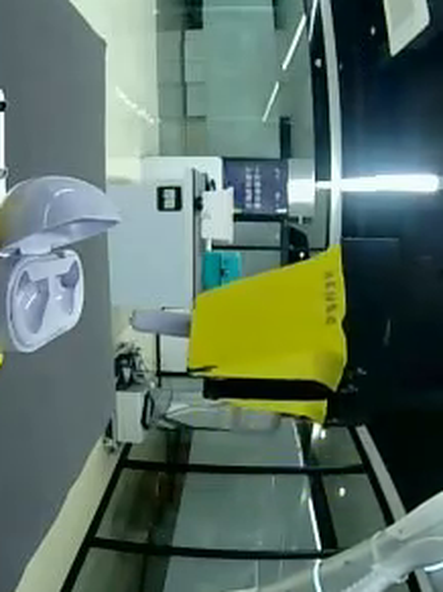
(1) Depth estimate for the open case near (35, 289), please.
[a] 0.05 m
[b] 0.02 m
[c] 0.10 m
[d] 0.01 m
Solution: c
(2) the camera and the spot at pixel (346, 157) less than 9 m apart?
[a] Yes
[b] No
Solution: a
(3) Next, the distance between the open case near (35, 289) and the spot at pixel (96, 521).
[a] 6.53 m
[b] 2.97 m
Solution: b
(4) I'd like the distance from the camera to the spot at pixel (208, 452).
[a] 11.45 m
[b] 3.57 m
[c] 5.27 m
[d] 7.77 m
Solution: b
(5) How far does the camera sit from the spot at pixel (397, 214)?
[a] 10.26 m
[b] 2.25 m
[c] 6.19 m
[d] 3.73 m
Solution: d
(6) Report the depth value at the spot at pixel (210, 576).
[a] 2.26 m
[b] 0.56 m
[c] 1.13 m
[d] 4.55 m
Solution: a
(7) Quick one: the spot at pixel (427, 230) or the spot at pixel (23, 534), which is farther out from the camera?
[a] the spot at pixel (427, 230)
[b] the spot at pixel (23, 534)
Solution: a
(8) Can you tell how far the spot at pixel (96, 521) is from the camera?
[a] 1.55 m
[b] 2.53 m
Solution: b
